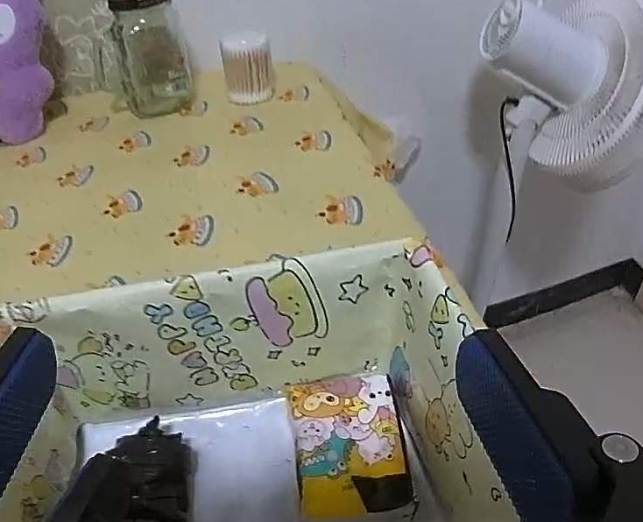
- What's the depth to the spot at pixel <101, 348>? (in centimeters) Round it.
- around 23 centimeters
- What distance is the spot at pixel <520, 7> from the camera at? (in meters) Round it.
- around 0.56 meters
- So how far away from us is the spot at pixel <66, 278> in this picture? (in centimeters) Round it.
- around 37 centimeters
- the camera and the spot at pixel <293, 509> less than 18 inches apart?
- yes
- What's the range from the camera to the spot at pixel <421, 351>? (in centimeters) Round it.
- around 23 centimeters
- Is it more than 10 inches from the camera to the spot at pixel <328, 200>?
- yes
